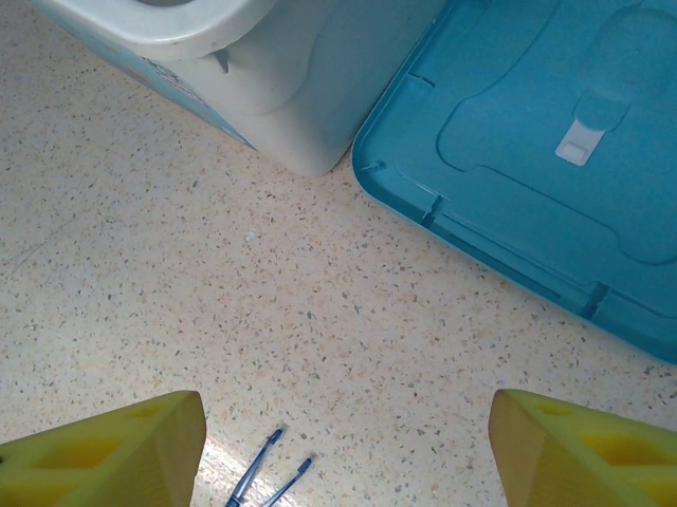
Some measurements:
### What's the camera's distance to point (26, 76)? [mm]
~379 mm

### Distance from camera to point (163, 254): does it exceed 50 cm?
No

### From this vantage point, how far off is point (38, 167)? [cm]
~35.0 cm

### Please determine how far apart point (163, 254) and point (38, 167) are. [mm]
~155 mm

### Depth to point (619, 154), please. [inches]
~9.7 in

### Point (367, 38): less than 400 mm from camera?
Yes

